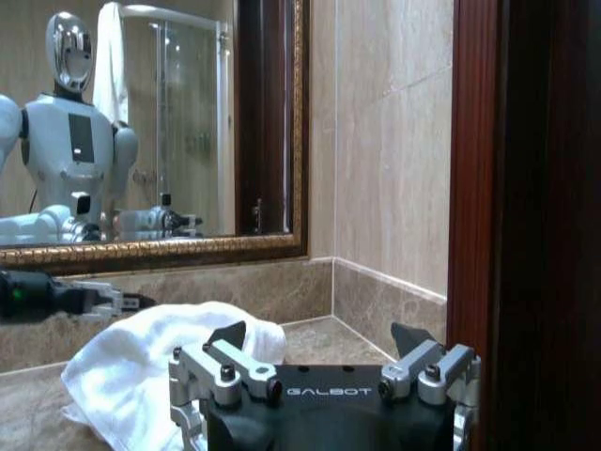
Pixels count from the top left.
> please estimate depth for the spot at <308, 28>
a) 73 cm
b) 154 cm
a
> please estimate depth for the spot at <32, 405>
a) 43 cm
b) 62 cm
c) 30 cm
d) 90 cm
a
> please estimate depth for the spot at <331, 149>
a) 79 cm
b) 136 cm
a
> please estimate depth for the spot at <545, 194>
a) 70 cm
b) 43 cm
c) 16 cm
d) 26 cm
b
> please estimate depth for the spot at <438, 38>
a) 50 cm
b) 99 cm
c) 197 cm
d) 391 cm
a
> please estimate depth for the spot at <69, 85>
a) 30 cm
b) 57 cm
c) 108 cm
c
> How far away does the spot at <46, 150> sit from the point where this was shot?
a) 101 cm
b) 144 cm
a
